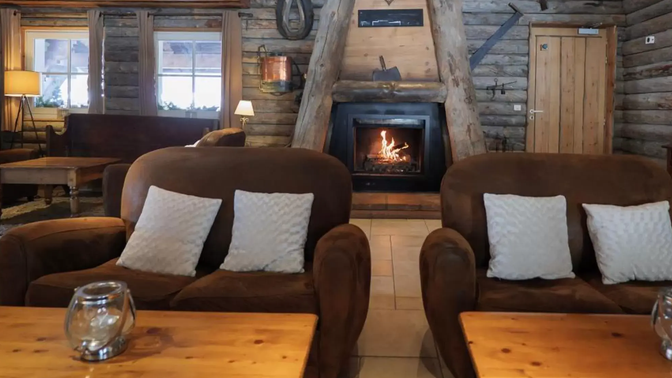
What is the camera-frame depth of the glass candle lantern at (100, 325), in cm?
112.0
